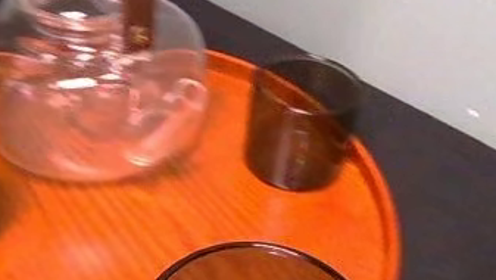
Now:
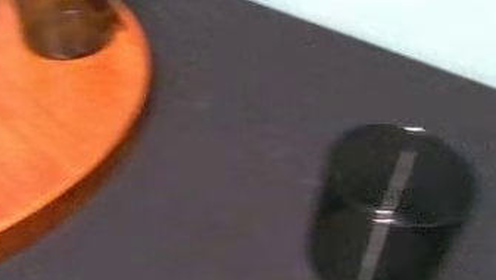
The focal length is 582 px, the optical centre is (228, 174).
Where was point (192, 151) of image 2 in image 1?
out of view
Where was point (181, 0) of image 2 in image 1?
[404, 130]
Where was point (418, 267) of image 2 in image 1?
out of view
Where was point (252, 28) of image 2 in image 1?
[491, 180]
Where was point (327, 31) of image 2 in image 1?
out of view
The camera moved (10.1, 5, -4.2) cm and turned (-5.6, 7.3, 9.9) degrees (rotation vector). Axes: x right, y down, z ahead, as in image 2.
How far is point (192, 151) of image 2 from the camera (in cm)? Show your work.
Same point in image 1: out of view, so can't triangulate
Estimated depth: about 33.7 cm
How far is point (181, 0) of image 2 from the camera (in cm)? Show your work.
Same point in image 1: (404, 130)
Lens distortion: small
Corrected for the turn = (404, 130) rotated by (5.6, -7.3, -9.9) degrees = (313, 51)
Shift in x = 313 - 181 = 132 px
Pixels from centre = 313 - 228 = 85 px
Depth = (focal length * move right - pixels from centre * move ahead) / shift = (582 * 10.1 - 85 * (-4.2)) / 132 = (5878.2 - (-357)) / 132 = 6235.2 / 132 = 47.2 cm
